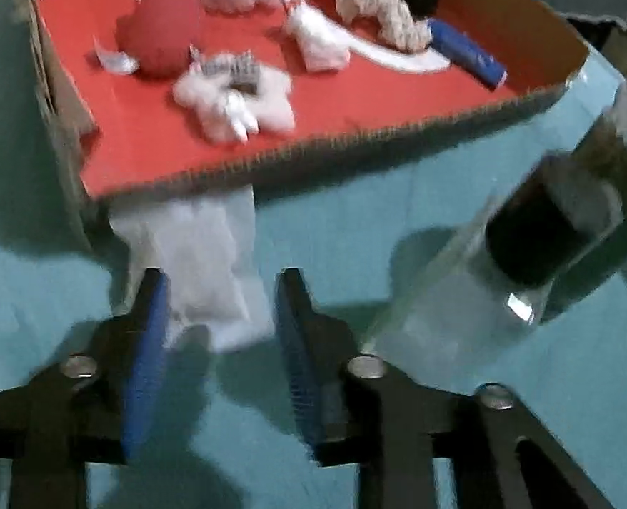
Along the optical axis, what's the offset from the spot at <198, 373> to the spot at <88, 26>?
4 cm
The spot at <83, 38> and the spot at <68, 284>: distance?
13 cm
Checking: how far is the spot at <83, 38> from my camera right now?
18 cm
How far from the camera would you say the spot at <183, 498> is?
12 cm
